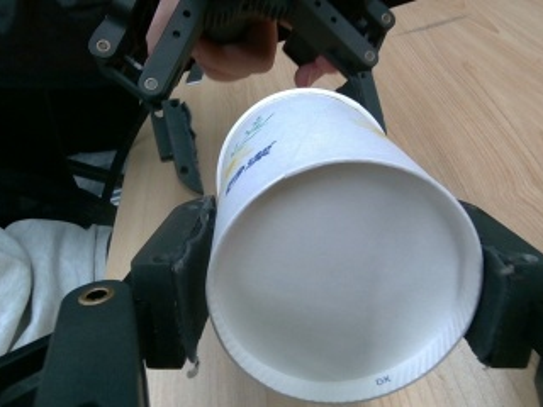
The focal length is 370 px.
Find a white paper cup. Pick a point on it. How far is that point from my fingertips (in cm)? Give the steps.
Where the fingertips would meet: pixel (321, 224), depth ≈ 11.2 cm
White paper cup: pixel (345, 280), depth ≈ 7.3 cm
Forward = object depth - fingertip depth = 7.3 - 11.2 = -3.9 cm
Right of the fingertips ≈ 0.2 cm
Down from the fingertips ≈ 0.9 cm
Straight-line distance = √(forward² + right² + down²) = √((-3.9)² + 0.2² + 0.9²) = 4.0 cm
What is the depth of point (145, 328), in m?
0.07
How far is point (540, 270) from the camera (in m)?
0.07
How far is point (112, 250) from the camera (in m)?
0.30
